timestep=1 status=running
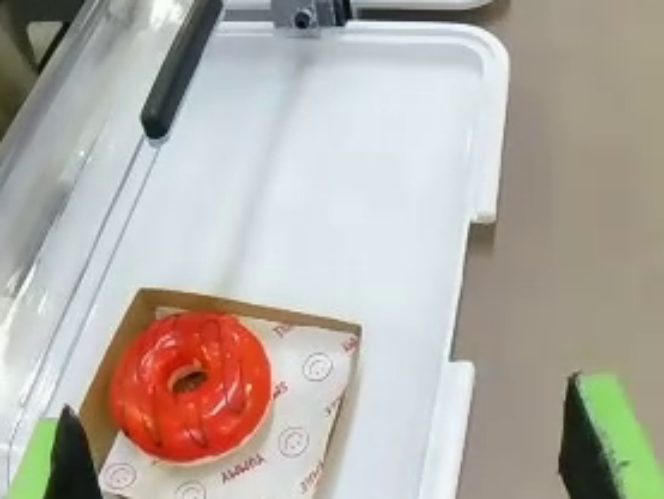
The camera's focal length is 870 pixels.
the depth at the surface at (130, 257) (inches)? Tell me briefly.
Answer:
22 inches or so.
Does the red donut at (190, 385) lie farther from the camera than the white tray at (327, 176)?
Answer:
Nope
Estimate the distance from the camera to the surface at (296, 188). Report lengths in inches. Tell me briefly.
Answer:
About 23 inches from the camera.
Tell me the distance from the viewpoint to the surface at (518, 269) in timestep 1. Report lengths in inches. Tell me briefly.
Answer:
Looks like 21 inches.
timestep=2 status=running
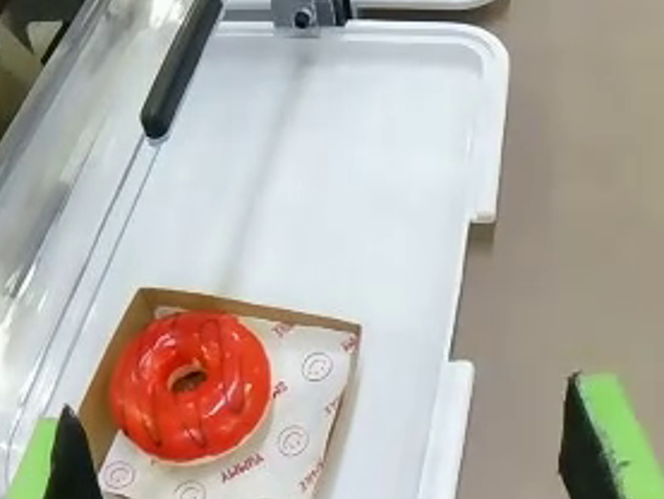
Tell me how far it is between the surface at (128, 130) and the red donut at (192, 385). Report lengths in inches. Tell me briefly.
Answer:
Straight line: 7 inches.
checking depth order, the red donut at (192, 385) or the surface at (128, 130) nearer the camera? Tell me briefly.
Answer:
The surface at (128, 130) is nearer.
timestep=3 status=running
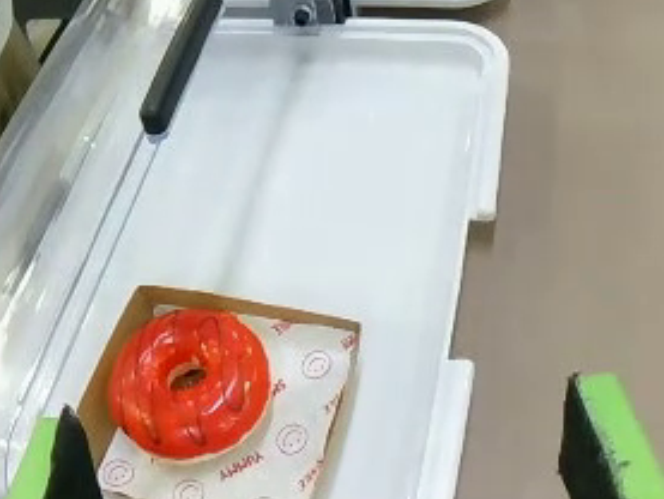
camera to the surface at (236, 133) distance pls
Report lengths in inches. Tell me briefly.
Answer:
The camera is 25 inches from the surface at (236, 133).
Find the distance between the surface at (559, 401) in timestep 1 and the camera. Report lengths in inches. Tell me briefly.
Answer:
It's 19 inches away.
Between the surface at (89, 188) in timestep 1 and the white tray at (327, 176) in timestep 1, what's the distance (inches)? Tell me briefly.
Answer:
My estimate is 10 inches.
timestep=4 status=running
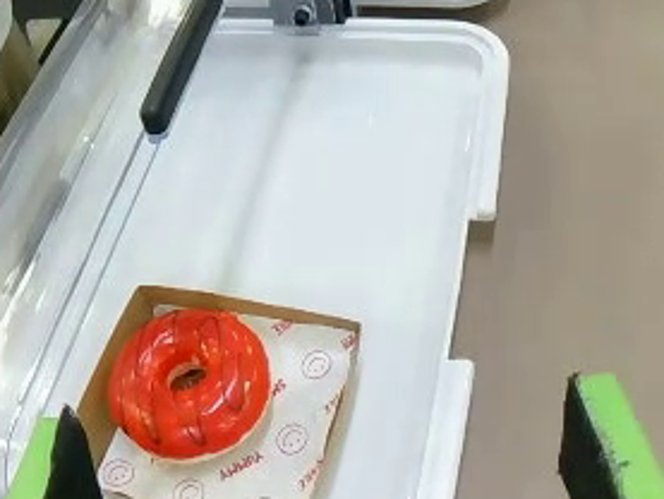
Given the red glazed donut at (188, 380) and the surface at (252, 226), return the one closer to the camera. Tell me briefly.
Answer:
The red glazed donut at (188, 380) sits closer.
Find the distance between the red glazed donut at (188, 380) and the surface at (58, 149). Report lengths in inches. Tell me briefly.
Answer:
I get 6 inches.
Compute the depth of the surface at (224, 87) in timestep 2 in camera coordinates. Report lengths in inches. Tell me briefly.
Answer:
About 26 inches.
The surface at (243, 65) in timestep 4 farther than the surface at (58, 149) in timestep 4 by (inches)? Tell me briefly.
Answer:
By about 11 inches.
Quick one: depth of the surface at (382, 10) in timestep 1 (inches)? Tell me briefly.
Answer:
27 inches, roughly.
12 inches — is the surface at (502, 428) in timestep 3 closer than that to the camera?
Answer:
Nope
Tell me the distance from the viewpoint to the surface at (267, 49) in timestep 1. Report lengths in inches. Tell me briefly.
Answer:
It's roughly 26 inches from the lens.
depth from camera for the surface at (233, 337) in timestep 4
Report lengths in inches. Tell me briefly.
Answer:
19 inches.
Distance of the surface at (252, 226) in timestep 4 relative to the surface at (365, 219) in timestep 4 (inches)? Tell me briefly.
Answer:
My estimate is 3 inches.
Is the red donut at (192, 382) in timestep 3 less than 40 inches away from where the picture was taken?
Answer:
Yep
